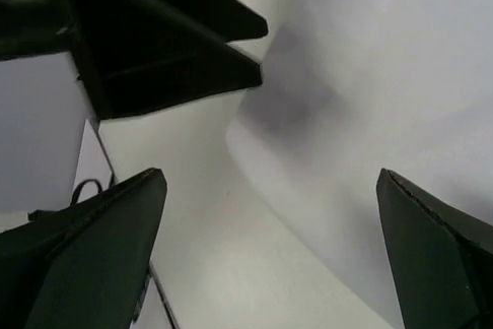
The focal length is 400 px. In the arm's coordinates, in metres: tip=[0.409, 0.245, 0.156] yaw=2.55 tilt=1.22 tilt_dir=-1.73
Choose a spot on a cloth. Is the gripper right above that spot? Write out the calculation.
Cloth: at (452, 69)
Where the gripper would land: (449, 183)
Gap right in the image ≈ 0.007 m
Gap up in the image ≈ 0.069 m
Image right, in the arm's axes = (cos(yaw), sin(yaw)) = (cos(2.55), sin(2.55)) = (-0.830, 0.558)
Image up, in the arm's axes = (-sin(yaw), cos(yaw)) = (-0.558, -0.830)
Move = gap right × image right + gap up × image up = 0.007 × (-0.830, 0.558) + 0.069 × (-0.558, -0.830) = (-0.044, -0.053) m
Target = tip + move = (0.409, 0.245) + (-0.044, -0.053) = (0.365, 0.192) m
Length of the move = √((-0.044)² + (-0.053)²) = 0.069 m
Lined up (within 0.02 m)? 0.069 ≥ 0.02, so no
